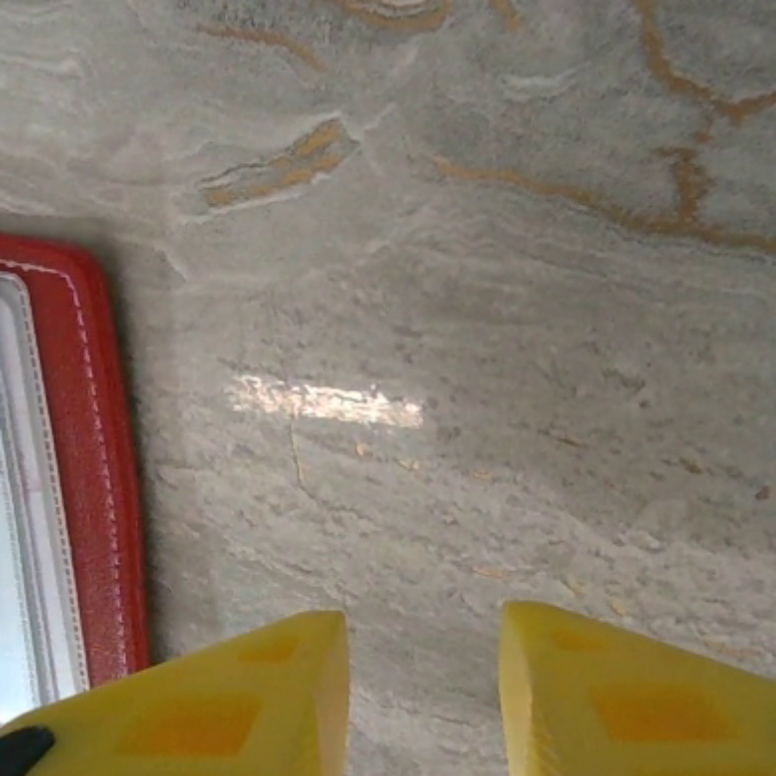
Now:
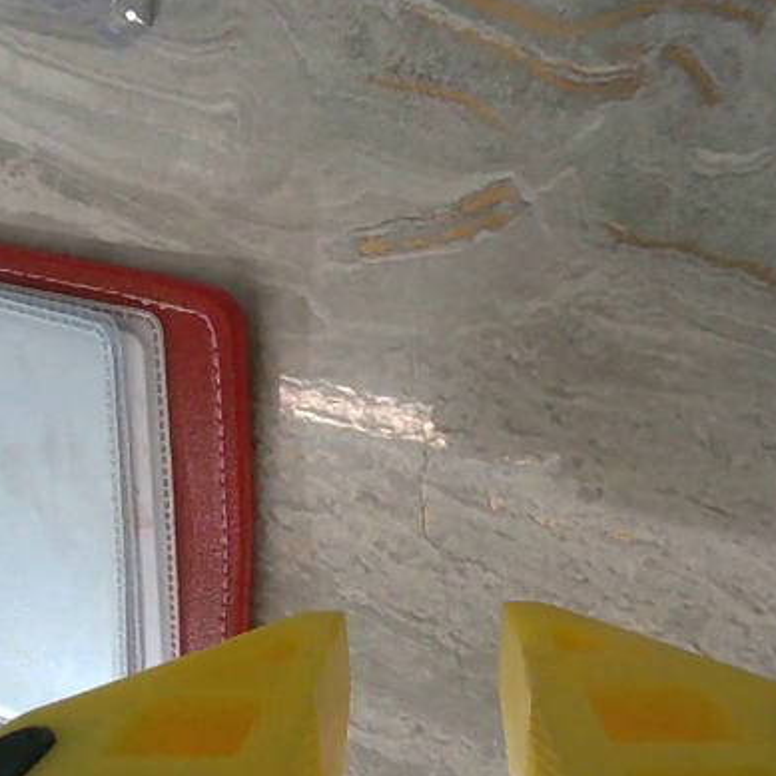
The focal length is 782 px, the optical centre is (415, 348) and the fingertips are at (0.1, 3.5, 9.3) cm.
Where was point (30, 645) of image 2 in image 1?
out of view
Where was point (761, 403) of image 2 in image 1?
[596, 330]
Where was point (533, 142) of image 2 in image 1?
[354, 80]
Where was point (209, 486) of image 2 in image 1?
[90, 447]
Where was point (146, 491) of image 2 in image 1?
[30, 455]
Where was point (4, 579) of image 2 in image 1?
out of view
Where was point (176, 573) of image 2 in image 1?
[68, 537]
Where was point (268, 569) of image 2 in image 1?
[160, 530]
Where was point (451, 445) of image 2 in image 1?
[315, 393]
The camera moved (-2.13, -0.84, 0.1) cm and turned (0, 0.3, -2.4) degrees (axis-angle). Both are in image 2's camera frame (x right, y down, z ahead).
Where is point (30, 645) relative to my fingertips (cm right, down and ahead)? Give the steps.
In image 1: out of view, so can't triangulate
Depth by eye ~ 14.8 cm
Right of the camera = (x - centre x) * depth / focal length = (30 - 415) * 14.8 / 782 = -7.3 cm
Down from the camera = (y - centre y) * depth / focal length = (645 - 348) * 14.8 / 782 = 5.6 cm
From the fingertips = (right, down, depth) - fingertips = (-7.3, 5.6, 14.8) - (0.1, 3.5, 9.3) = (-7.4, 2.1, 5.5) cm
If I closed now, would that point be between the fingertips? no
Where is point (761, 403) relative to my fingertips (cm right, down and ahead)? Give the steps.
In image 1: (596, 330)
Lens distortion: small
Without the rotation = (596, 330) rotated by (0, -0.3, 2.4) degrees = (592, 338)
Shift in x = 592 - 761 = -169 px
Pixels from centre = 592 - 415 = 177 px
Depth = (focal length * move right - pixels from centre * move ahead) / shift = (782 * (-2.13) - 177 * 0.1) / (-169) = (-1665.66 - 17.7) / (-169) = -1683.36 / (-169) = 10.0 cm
Right of the camera = (x - centre x) * depth / focal length = (761 - 415) * 10.0 / 782 = 4.4 cm
Down from the camera = (y - centre y) * depth / focal length = (403 - 348) * 10.0 / 782 = 0.7 cm
From the fingertips = (right, down, depth) - fingertips = (4.4, 0.7, 10.0) - (0.1, 3.5, 9.3) = (4.3, -2.8, 0.7) cm
If I closed now, would that point be between the fingertips? no
